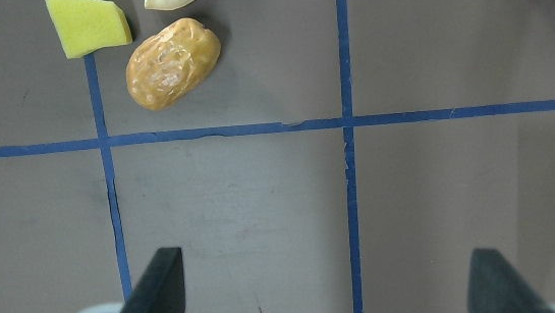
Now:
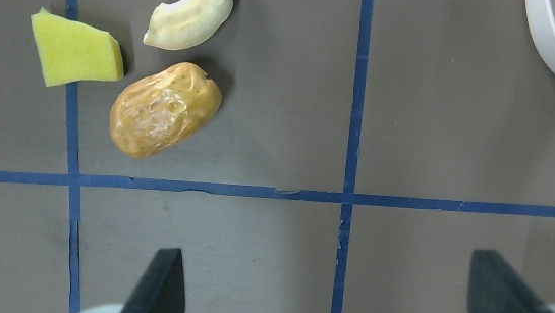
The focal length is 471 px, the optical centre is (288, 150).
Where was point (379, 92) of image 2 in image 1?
[361, 20]
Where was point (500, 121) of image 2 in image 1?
[476, 29]
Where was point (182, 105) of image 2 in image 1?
[186, 53]
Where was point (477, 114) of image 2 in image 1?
[454, 26]
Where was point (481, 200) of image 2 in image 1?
[469, 105]
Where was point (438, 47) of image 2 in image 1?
out of view
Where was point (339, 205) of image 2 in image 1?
[341, 129]
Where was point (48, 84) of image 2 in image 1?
[69, 56]
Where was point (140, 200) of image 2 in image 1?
[163, 151]
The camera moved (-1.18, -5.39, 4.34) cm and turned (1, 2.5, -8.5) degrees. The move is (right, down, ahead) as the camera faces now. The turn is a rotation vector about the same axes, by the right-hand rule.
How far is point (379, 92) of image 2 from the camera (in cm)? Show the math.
In image 1: (361, 20)
Lens distortion: small
With the camera's turn undone = (361, 20) rotated by (-1, -2.5, 8.5) degrees = (357, 40)
Parallax in y = 40 - 92 = -52 px
Pixels from centre = 40 - 150 = -110 px
Depth = (focal length * move down - pixels from centre * move ahead) / parallax = (471 * (-5.39) - (-110) * 4.34) / (-52) = (-2538.69 - (-477.4)) / (-52) = -2061.29 / (-52) = 39.6 cm
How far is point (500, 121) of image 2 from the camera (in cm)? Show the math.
In image 1: (476, 29)
Lens distortion: small
With the camera's turn undone = (476, 29) rotated by (-1, -2.5, 8.5) degrees = (467, 67)
Parallax in y = 67 - 121 = -54 px
Pixels from centre = 67 - 150 = -83 px
Depth = (focal length * move down - pixels from centre * move ahead) / parallax = (471 * (-5.39) - (-83) * 4.34) / (-54) = (-2538.69 - (-360.22)) / (-54) = -2178.47 / (-54) = 40.3 cm
